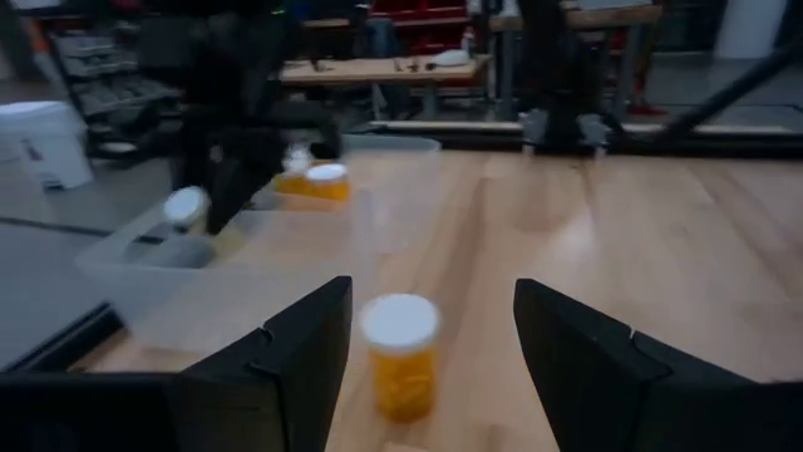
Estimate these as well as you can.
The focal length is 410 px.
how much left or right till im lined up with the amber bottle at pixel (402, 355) It comes to 1.2 cm to the left.
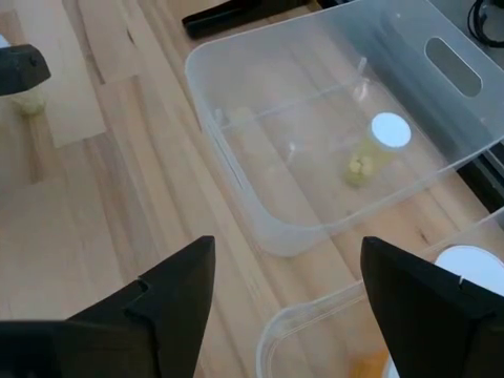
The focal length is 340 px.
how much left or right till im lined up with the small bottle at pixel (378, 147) It comes to 6.6 cm to the right.
